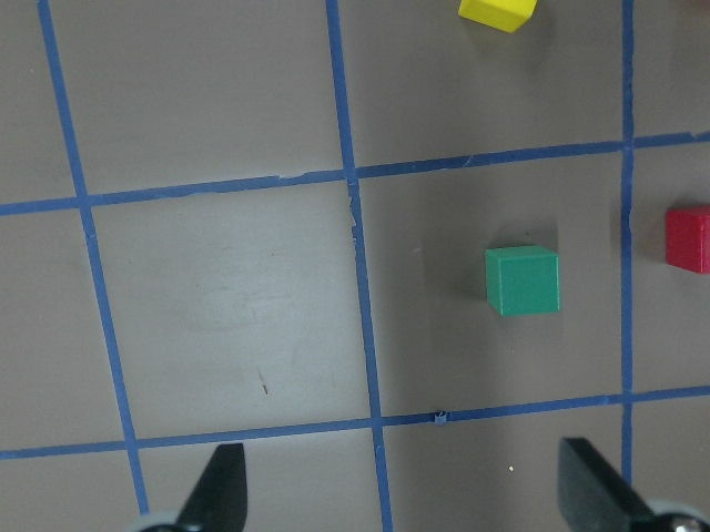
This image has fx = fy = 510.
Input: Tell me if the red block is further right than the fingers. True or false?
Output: true
